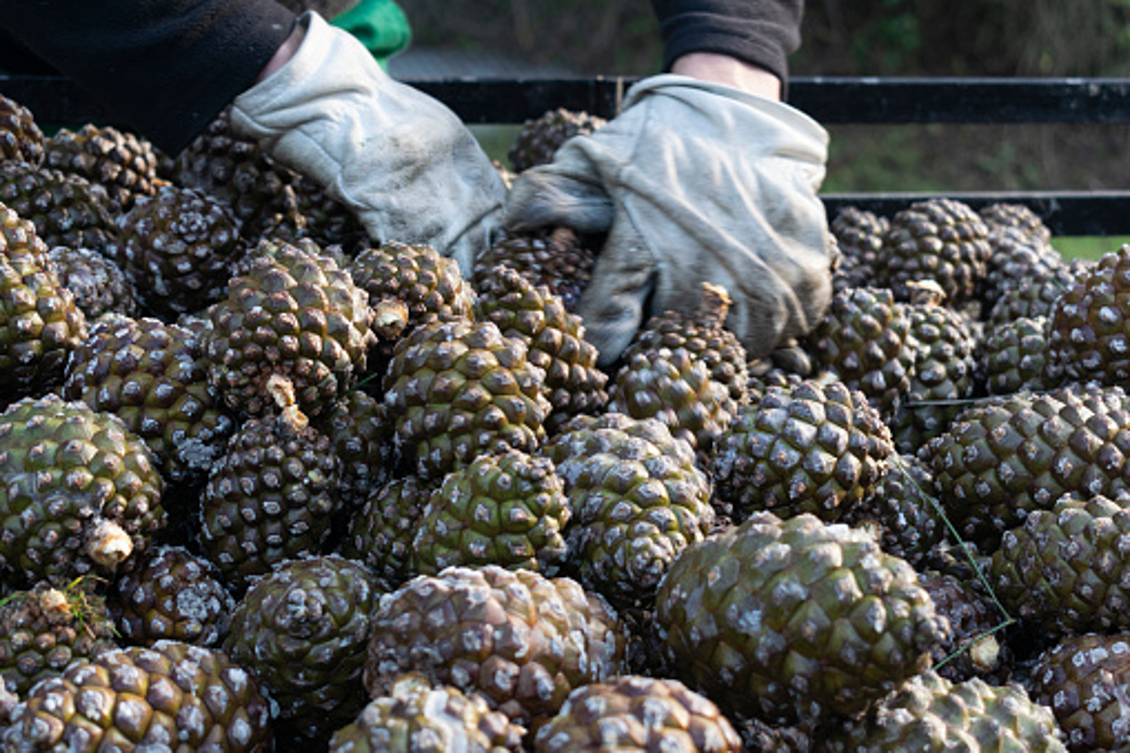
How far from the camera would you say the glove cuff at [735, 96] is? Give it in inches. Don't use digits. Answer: Thirty-three inches
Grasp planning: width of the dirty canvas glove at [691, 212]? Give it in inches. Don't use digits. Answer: Six inches
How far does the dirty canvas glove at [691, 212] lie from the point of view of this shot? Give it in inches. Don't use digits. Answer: Thirty-one inches
